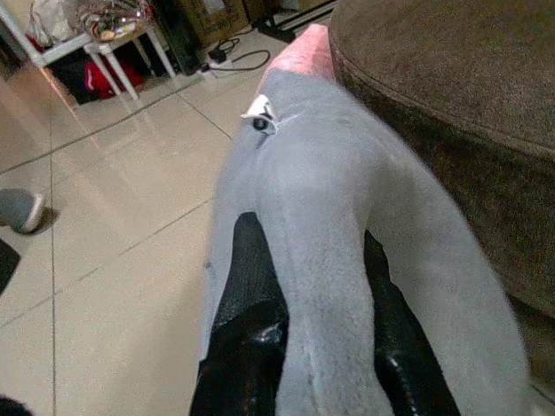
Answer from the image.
> What's the camera's distance to the grey pillow @ column 329, row 225? Spell it out.
sixty-four millimetres
> What distance is the spot at column 269, row 244 from the camera at? Spell it out.
sixty-five millimetres
> How far does the camera sit from the spot at column 45, row 396? Spell it out.
six hundred thirty-six millimetres
> closest to cam between the spot at column 178, row 225 and the spot at column 47, row 234?
the spot at column 178, row 225
> How far back from the lens is the spot at column 479, row 11? Spell it out.
two hundred sixteen millimetres
> Any idea how far the grey pillow @ column 329, row 225 is from the spot at column 178, row 225? Spell it out.
eight hundred eleven millimetres
> Distance between the spot at column 47, row 234 and the spot at column 269, row 244 please
Spell it out.
one thousand one hundred thirty-four millimetres
